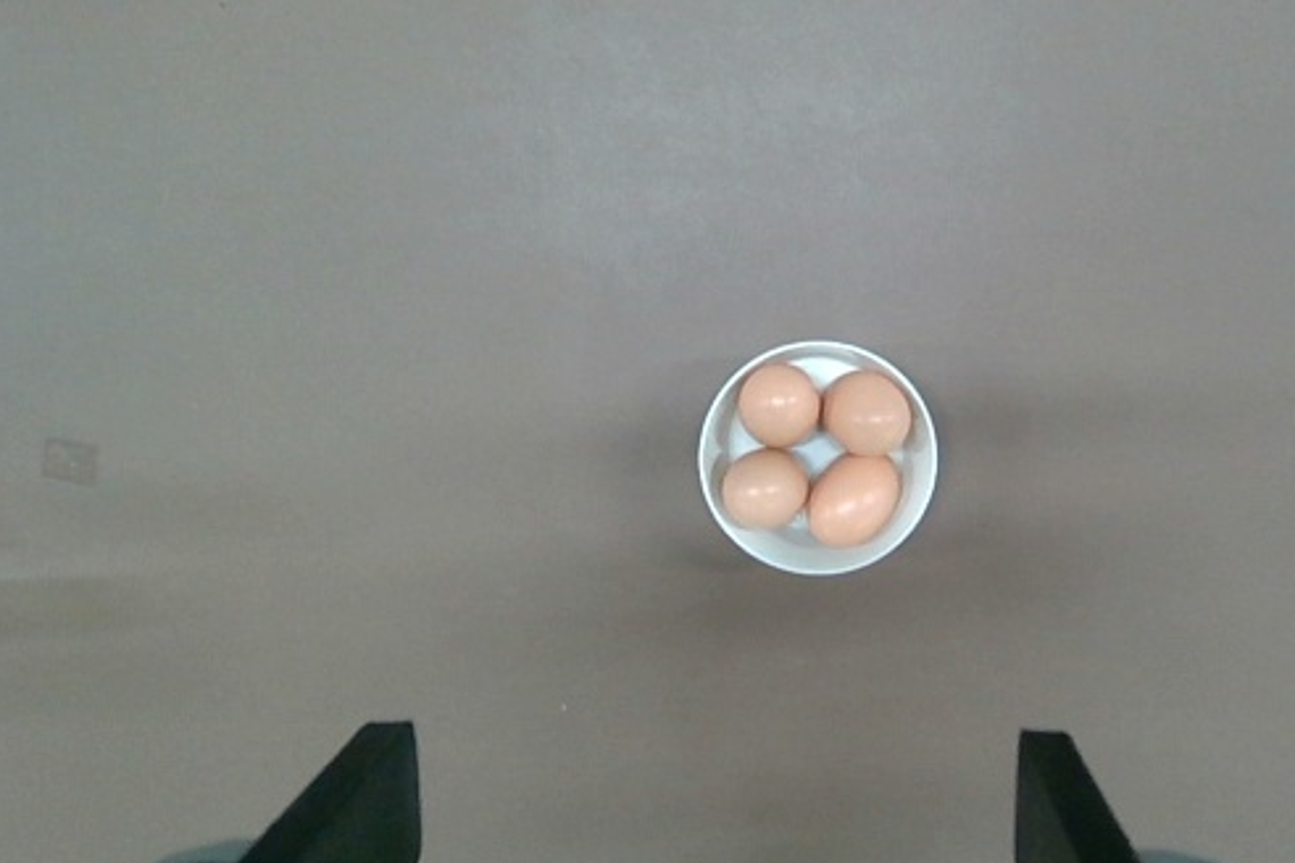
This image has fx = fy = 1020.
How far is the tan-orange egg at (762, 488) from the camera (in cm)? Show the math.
Actual span: about 4.3 cm
Edges: (722, 488), (806, 488)
Span in the image = 806 - 722 = 84 px
Depth = focal length * actual span / span in the image = 1020 * 4.3 / 84 = 52.2 cm
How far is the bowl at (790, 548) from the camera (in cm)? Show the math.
Actual span: about 12.1 cm
Edges: (698, 457), (935, 457)
Span in the image = 935 - 698 = 237 px
Depth = focal length * actual span / span in the image = 1020 * 12.1 / 237 = 52.1 cm
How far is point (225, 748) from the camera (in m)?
0.581
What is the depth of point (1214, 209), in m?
0.544
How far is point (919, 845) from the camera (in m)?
0.591
